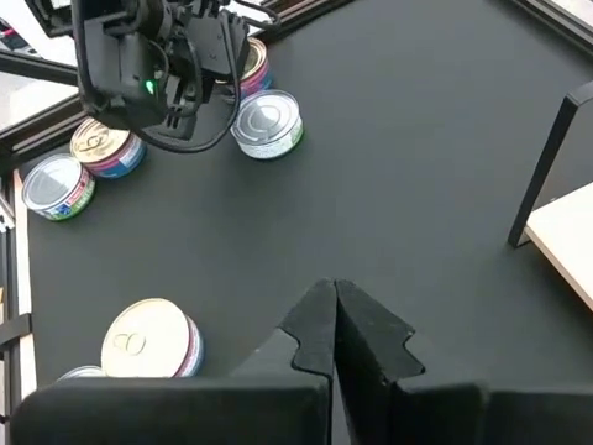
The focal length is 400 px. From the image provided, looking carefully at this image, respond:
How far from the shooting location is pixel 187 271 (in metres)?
0.44

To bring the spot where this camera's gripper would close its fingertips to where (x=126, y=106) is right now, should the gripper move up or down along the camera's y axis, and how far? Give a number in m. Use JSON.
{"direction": "up", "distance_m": 0.114}

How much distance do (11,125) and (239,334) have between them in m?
0.52

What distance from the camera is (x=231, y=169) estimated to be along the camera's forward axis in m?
0.49

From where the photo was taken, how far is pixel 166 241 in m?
0.46

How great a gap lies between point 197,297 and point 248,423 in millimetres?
403

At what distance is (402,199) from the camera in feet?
1.37

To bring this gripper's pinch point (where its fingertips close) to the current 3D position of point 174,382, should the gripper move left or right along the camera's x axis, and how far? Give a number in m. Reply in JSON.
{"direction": "left", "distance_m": 0.022}

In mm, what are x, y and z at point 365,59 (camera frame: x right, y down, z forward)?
(91, -215, 531)

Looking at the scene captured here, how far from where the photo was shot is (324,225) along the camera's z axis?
0.42 meters

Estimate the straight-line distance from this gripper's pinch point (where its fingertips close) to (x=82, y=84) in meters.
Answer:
0.29

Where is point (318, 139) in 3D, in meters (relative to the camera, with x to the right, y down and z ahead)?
(0.026, -0.100, 0.484)

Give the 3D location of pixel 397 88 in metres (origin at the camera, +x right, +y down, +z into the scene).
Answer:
(0.124, -0.165, 0.494)

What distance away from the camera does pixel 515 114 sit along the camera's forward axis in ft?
1.43

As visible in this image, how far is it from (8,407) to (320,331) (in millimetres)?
483

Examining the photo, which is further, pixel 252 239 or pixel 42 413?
pixel 252 239

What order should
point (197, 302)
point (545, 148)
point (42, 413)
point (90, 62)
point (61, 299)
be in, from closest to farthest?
point (42, 413)
point (545, 148)
point (90, 62)
point (197, 302)
point (61, 299)

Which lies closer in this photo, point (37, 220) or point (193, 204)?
point (193, 204)

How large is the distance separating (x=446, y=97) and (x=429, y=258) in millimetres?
208

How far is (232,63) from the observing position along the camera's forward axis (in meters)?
0.39

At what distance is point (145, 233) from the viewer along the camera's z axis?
1.563 ft

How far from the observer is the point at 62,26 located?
12.51 inches

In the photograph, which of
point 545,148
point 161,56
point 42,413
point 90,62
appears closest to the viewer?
point 42,413

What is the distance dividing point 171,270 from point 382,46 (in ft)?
1.30

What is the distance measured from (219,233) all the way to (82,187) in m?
0.20

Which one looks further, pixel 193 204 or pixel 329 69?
pixel 329 69

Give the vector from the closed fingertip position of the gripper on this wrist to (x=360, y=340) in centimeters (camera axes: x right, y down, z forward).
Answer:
(0.1, 0.3, -3.5)
